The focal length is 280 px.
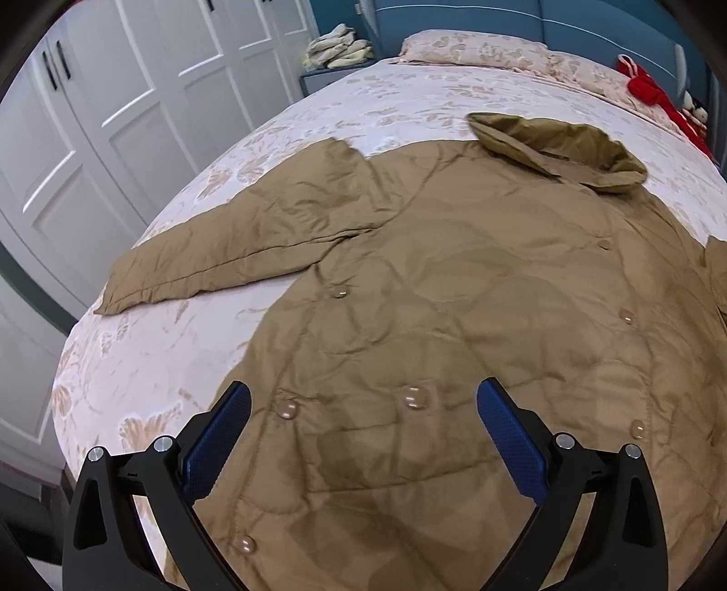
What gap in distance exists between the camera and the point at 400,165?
28.7 cm

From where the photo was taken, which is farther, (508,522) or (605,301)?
(605,301)

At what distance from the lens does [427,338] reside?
0.519 feet

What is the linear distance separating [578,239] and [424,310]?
151 millimetres

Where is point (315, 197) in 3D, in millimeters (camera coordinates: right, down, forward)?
(-49, -106, 262)

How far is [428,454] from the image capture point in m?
0.121

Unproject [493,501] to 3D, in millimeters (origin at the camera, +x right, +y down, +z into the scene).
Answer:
(59, 89, 96)

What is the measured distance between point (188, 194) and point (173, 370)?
0.369 meters

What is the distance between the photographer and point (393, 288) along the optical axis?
184mm

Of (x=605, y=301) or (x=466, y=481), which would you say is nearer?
(x=466, y=481)

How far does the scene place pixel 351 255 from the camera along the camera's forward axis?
0.712 feet

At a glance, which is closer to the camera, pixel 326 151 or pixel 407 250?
pixel 407 250

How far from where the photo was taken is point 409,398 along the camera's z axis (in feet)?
0.463

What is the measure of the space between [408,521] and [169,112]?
4.428 ft

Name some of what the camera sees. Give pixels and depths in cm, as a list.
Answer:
- tan quilted coat [454,282]: 17.6 cm
- floral bed [150,363]: 22.4 cm

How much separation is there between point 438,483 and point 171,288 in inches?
12.55

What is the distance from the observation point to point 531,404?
12.2cm

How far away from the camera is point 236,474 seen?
0.125 m
